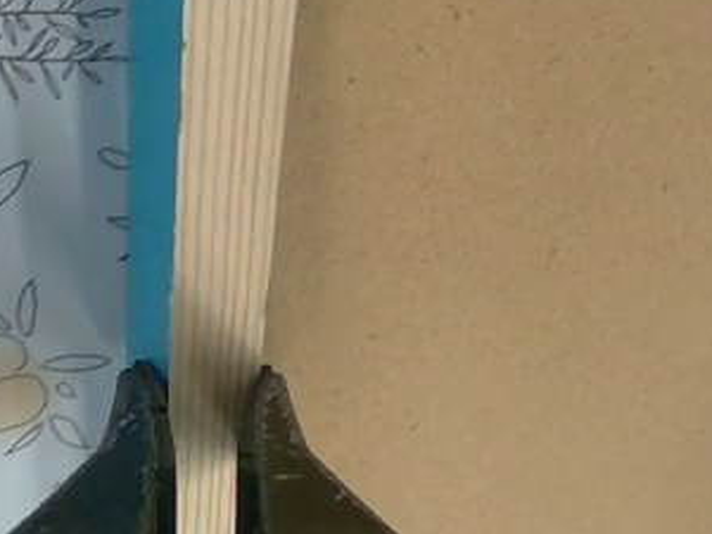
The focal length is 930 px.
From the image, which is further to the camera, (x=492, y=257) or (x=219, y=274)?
(x=492, y=257)

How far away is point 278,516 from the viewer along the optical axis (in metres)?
0.09

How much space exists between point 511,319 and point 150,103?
9.1 centimetres

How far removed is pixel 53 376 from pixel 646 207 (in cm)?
11.7

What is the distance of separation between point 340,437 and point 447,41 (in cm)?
7.7

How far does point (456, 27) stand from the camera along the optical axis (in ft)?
0.48

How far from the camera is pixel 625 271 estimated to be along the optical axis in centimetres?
19.5

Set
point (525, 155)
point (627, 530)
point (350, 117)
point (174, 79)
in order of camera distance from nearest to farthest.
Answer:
1. point (174, 79)
2. point (350, 117)
3. point (525, 155)
4. point (627, 530)

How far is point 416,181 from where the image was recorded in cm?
15.6

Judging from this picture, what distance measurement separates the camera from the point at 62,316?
142mm

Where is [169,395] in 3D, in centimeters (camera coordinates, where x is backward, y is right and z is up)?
(-13.0, -2.7, -1.8)

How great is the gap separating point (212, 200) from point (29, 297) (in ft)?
0.12

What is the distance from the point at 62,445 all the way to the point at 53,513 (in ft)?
0.24

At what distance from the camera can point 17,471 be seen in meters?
0.15

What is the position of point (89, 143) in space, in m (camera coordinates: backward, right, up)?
(-0.129, -0.038, 0.018)

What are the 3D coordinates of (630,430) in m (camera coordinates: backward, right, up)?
(-0.226, 0.063, -0.038)

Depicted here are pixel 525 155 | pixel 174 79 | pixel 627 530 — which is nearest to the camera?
pixel 174 79

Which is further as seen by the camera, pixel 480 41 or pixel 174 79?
pixel 480 41

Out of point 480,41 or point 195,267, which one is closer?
point 195,267

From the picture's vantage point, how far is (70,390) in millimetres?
150

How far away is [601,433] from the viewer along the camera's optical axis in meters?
0.22

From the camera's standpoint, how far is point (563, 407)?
209mm
